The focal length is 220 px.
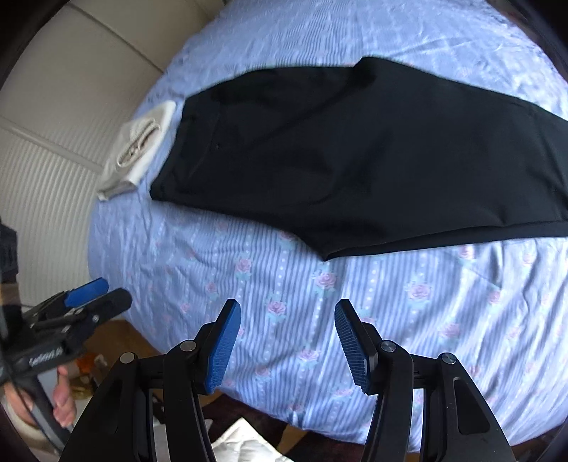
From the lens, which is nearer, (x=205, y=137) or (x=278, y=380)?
(x=278, y=380)

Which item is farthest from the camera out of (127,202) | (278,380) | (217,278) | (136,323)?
(127,202)

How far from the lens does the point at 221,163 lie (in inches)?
9.87

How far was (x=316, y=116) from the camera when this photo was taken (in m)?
0.22

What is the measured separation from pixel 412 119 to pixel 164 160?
1.271ft

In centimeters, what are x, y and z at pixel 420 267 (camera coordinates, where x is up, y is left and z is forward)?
(-2.2, -12.8, 18.1)

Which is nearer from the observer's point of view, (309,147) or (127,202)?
(309,147)

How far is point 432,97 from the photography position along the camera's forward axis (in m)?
0.18

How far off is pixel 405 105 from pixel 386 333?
0.25 meters

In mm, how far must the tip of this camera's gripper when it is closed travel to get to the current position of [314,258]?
95

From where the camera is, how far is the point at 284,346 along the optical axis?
21.4cm

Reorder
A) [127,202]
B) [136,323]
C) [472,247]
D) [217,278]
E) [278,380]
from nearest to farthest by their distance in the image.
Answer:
[472,247]
[278,380]
[217,278]
[136,323]
[127,202]

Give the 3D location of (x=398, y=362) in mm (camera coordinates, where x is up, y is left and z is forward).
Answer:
(-41, -39, 61)

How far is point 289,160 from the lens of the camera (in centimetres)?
21.3

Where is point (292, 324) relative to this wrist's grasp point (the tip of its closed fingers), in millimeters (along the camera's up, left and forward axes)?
(-46, -5, 86)

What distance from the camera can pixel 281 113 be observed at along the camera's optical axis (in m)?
0.24

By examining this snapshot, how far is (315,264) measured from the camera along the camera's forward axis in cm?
21.6

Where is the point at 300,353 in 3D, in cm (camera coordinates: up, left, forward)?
(-11.3, -1.4, 20.7)

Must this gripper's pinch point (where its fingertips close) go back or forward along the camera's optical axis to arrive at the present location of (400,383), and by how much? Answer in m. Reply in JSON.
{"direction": "back", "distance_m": 0.078}

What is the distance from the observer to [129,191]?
1.204 feet

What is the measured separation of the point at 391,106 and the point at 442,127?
0.210 feet

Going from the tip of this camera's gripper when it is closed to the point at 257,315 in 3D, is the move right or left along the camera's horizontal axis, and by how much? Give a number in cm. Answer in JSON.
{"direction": "left", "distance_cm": 3.3}

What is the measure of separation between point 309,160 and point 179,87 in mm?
459

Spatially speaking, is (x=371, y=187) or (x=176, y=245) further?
(x=176, y=245)

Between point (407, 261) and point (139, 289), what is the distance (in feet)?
1.29

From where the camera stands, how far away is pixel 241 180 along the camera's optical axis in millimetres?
230

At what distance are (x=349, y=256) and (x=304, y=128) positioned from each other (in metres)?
0.14
